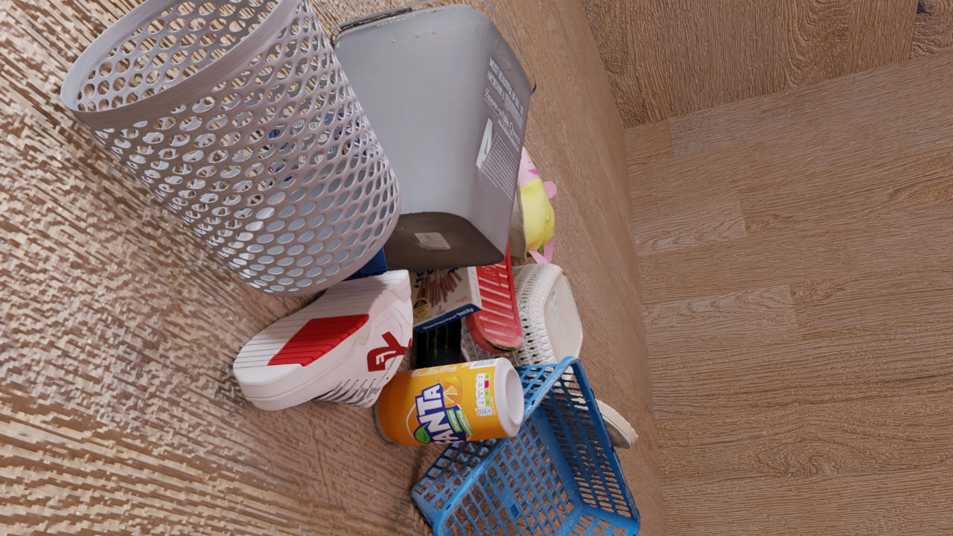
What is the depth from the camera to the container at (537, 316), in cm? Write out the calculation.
Edges: (514, 266), (578, 395)
Real size across the view ≈ 20.3 cm
Apparent size = √((578 − 514)² + (395 − 266)²) = 144 px
Focal length ≈ 680 px
Distance = focal length × real size ÷ apparent size = 680 × 20.3 ÷ 144 = 95.9 cm
